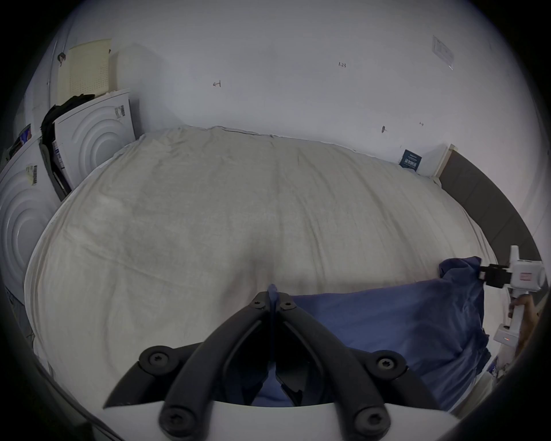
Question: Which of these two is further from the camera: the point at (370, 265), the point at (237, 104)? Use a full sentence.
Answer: Given the point at (370, 265) and the point at (237, 104), the farther one from the lens is the point at (237, 104).

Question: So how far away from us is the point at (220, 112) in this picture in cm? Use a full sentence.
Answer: The camera sees the point at (220, 112) at a depth of 77.6 centimeters.

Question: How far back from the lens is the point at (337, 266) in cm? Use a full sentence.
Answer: The point at (337, 266) is at a depth of 25.7 centimeters.

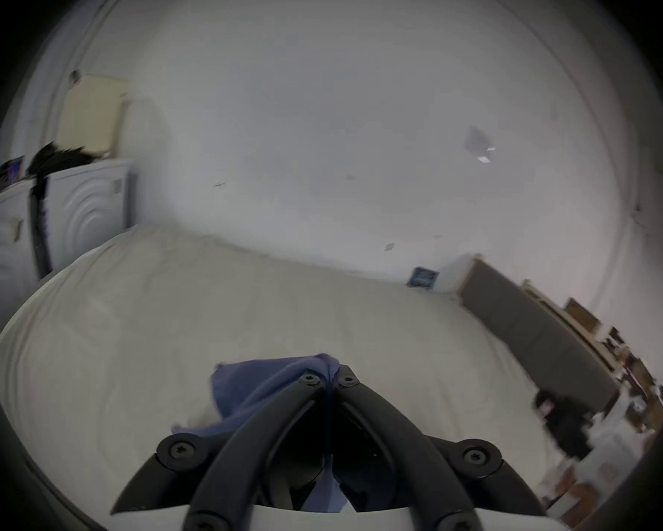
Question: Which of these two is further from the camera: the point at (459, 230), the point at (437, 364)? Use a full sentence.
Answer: Given the point at (459, 230) and the point at (437, 364), the farther one from the lens is the point at (459, 230).

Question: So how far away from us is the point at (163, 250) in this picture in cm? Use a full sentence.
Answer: The camera sees the point at (163, 250) at a depth of 73.8 centimeters.

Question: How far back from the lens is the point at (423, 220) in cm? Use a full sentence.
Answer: The point at (423, 220) is at a depth of 111.2 centimeters.

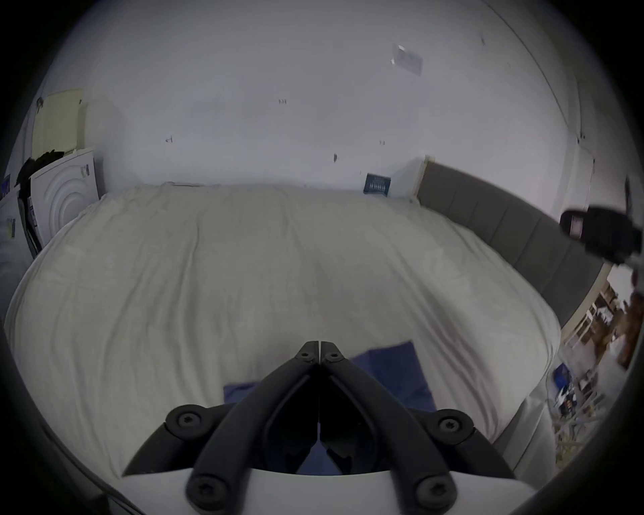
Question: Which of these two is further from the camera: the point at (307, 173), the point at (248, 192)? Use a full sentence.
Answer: Given the point at (307, 173) and the point at (248, 192), the farther one from the lens is the point at (307, 173).

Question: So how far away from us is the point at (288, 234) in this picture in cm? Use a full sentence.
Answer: The camera sees the point at (288, 234) at a depth of 48.9 centimeters.

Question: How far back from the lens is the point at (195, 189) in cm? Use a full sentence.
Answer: The point at (195, 189) is at a depth of 73.0 centimeters.

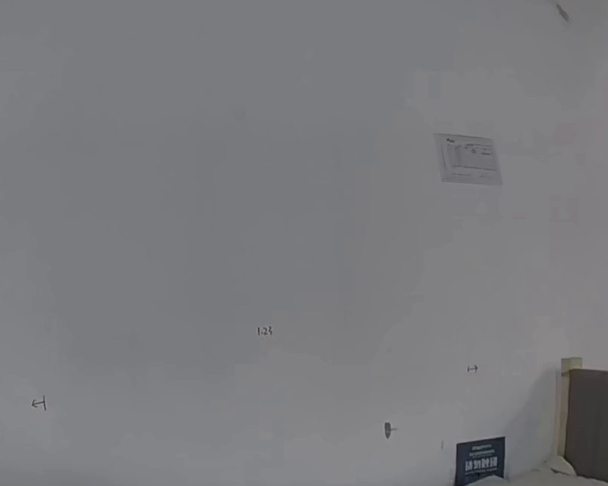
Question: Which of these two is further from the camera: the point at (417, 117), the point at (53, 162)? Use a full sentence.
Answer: Given the point at (417, 117) and the point at (53, 162), the farther one from the lens is the point at (417, 117).

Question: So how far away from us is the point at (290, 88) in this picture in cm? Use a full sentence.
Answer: The camera sees the point at (290, 88) at a depth of 129.5 centimeters.

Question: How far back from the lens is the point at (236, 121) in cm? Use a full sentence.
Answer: The point at (236, 121) is at a depth of 124.4 centimeters.

